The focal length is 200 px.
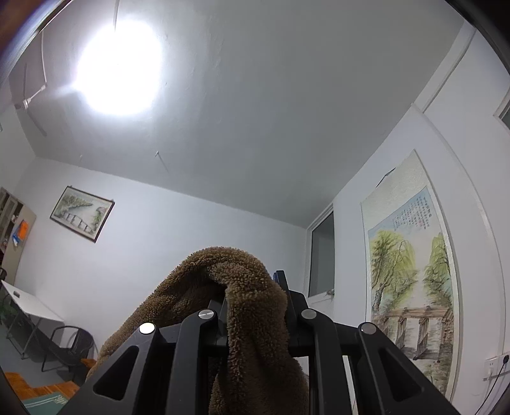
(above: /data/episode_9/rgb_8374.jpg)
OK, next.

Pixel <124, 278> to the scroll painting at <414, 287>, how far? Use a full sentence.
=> The distance separating pixel <124, 278> and the scroll painting at <414, 287> is roughly 2.71 metres.
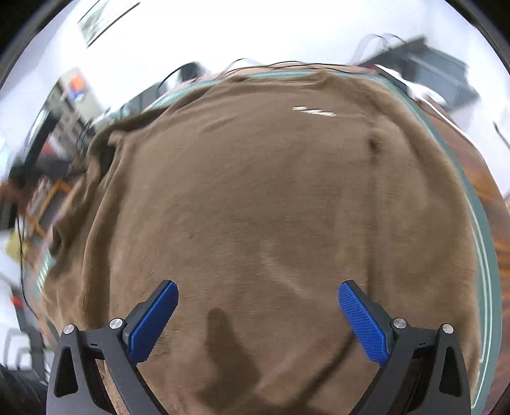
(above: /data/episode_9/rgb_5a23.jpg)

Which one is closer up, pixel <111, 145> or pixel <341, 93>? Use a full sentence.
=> Comparing pixel <111, 145> with pixel <341, 93>, the nearer to the camera is pixel <341, 93>.
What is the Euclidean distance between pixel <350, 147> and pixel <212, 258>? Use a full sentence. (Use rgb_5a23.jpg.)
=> A straight line from pixel <350, 147> to pixel <212, 258> would be 0.19 metres long.
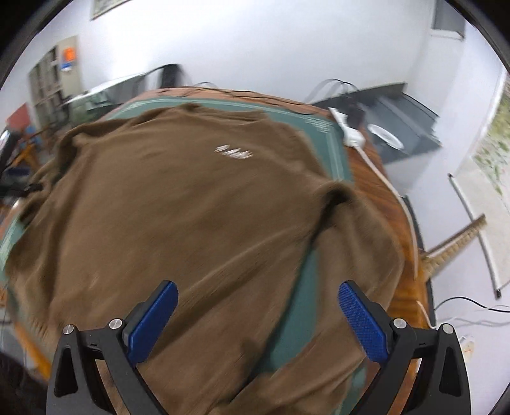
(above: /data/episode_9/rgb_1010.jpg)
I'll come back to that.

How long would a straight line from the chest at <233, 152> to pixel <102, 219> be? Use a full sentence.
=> Pixel <102, 219> lies at a distance from the chest at <233, 152> of about 0.24 metres.
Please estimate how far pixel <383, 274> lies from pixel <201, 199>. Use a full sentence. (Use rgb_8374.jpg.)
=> The 3D distance between pixel <383, 274> and pixel <201, 199> comes to 2.37 metres.
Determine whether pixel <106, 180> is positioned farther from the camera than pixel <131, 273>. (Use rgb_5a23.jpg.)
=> yes
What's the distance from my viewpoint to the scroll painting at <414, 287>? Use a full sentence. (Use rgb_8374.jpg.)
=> The image puts the scroll painting at <414, 287> at a depth of 0.85 metres.
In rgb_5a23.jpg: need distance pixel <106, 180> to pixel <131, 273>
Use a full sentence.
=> The distance from pixel <106, 180> to pixel <131, 273> is 0.22 metres.
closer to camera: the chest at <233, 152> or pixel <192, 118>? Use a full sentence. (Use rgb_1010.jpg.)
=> Looking at the chest at <233, 152> and pixel <192, 118>, what sits nearer the lens is the chest at <233, 152>.
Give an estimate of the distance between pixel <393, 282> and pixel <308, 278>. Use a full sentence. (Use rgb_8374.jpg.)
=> From pixel <393, 282> to pixel <308, 278> it is 1.53 metres.
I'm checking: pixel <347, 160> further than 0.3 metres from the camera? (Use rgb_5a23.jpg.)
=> no
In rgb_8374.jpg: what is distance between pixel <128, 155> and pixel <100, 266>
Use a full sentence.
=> distance from pixel <128, 155> to pixel <100, 266> is roughly 1.43 metres
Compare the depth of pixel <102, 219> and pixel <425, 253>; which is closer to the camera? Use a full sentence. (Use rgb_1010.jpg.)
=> In the comparison between pixel <102, 219> and pixel <425, 253>, the closer to the camera is pixel <102, 219>.
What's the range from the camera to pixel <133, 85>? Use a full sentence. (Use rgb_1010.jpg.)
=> From where the picture was taken, pixel <133, 85> is about 1.54 metres away.
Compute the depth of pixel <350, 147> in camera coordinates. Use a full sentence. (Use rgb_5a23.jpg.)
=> Looking through the camera, pixel <350, 147> is about 0.19 metres away.
